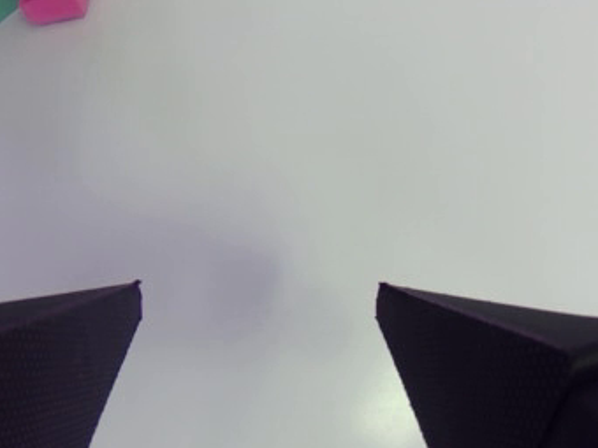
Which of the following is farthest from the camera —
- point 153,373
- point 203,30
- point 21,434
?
point 203,30

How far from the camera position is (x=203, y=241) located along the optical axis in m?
0.156

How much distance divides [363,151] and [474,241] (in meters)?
0.066

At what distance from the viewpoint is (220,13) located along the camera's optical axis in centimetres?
17.1

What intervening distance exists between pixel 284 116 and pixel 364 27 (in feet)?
0.218

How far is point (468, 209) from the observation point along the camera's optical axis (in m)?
0.175

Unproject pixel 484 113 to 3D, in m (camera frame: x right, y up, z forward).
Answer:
(0.096, 0.054, 0.184)

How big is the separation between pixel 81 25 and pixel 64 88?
0.037 meters

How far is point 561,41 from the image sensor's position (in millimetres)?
205

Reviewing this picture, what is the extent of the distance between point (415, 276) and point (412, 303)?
0.077m

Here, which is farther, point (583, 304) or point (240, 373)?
point (583, 304)

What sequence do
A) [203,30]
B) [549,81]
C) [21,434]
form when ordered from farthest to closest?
[549,81], [203,30], [21,434]

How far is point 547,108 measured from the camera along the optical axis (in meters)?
0.193

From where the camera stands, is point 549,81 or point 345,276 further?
point 549,81

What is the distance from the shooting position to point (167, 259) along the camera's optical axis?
15.3 centimetres

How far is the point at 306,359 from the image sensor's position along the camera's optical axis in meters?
0.156

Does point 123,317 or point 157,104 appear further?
point 157,104

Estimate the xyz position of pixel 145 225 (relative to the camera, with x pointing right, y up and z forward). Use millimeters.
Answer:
(-62, -1, 153)

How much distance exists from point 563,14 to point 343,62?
18.7 centimetres

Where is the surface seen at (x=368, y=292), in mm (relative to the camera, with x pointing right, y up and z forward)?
(29, -28, 163)

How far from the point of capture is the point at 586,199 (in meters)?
0.189

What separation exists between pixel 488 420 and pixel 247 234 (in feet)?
0.380

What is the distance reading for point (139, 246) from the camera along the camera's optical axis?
15.2 cm
